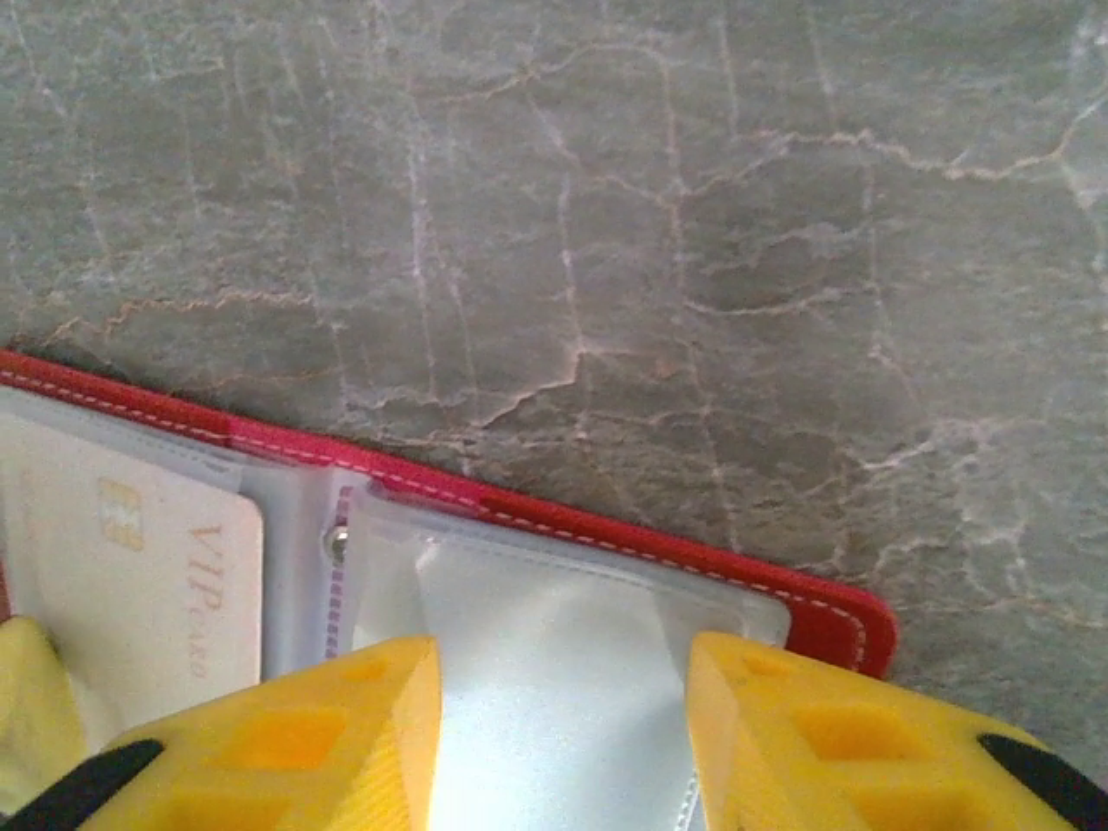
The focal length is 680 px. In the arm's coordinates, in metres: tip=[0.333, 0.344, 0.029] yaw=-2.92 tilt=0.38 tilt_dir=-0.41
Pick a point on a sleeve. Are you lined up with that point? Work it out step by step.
Sleeve: at (554, 641)
Going straight down, the gripper lands at: (570, 651)
Gap right in the image ≈ -0.002 m
Gap up in the image ≈ 0.001 m
Image right, in the arm's axes = (cos(yaw), sin(yaw)) = (cos(-2.92), sin(-2.92)) = (-0.976, -0.220)
Image up, in the arm's axes = (-sin(yaw), cos(yaw)) = (0.220, -0.976)
Move = gap right × image right + gap up × image up = -0.002 × (-0.976, -0.220) + 0.001 × (0.220, -0.976) = (0.002, -0.001) m
Target = tip + move = (0.333, 0.344) + (0.002, -0.001) = (0.335, 0.343) m
Length of the move = √(0.002² + (-0.001)²) = 0.002 m
Lined up (within 0.02 m)? 0.002 < 0.02, so yes
